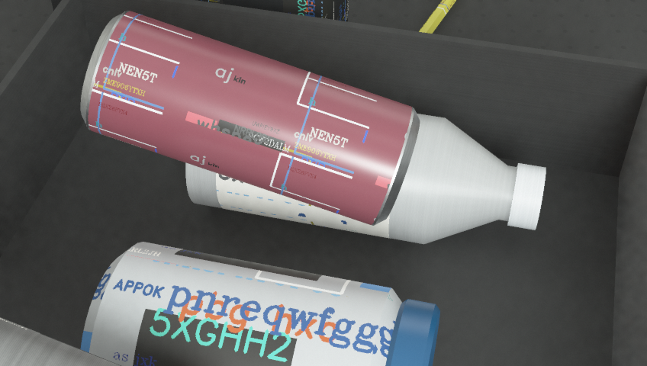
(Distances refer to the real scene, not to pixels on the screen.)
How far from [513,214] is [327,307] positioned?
5.01 inches

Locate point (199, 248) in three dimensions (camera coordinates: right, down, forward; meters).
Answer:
(-0.061, 0.032, 0.475)

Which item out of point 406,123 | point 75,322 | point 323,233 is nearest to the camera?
point 406,123

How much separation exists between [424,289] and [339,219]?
0.172 ft

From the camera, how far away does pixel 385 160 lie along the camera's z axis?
0.384 m

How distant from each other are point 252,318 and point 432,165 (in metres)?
0.124

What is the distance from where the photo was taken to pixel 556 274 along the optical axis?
0.463 metres

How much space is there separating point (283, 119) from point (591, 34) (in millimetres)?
291

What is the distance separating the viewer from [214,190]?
0.459 meters

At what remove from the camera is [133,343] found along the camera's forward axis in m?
0.356

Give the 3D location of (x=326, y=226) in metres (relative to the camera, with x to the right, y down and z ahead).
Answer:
(0.002, 0.021, 0.466)

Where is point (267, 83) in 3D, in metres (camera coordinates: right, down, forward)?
(-0.022, -0.040, 0.387)

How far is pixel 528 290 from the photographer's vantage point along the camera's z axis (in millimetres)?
456

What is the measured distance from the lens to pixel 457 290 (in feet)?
1.497

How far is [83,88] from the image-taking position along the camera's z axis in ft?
1.270

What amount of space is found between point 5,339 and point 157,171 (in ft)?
0.738

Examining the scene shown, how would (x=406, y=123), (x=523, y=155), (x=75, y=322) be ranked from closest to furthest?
(x=406, y=123) → (x=75, y=322) → (x=523, y=155)

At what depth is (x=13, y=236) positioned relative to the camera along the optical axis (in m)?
0.480

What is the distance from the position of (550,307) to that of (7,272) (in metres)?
0.258

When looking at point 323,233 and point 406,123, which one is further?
point 323,233

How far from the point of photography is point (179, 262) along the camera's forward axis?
37.5cm

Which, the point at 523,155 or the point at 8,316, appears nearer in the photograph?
the point at 8,316
